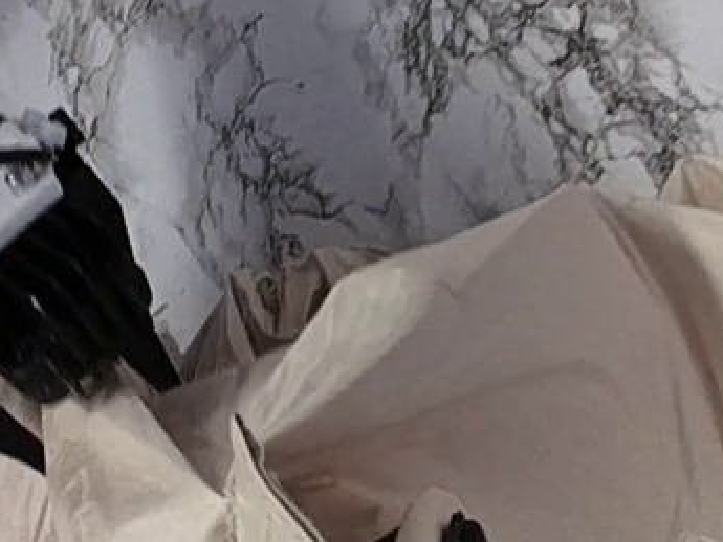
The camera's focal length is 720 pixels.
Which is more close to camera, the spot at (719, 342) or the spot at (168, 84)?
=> The spot at (719, 342)
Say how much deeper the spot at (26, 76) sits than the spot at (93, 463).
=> 26.4 centimetres
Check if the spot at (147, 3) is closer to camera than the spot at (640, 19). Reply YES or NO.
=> NO
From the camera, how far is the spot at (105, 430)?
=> 18.4 centimetres
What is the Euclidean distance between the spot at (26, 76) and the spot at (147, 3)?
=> 9.9 centimetres
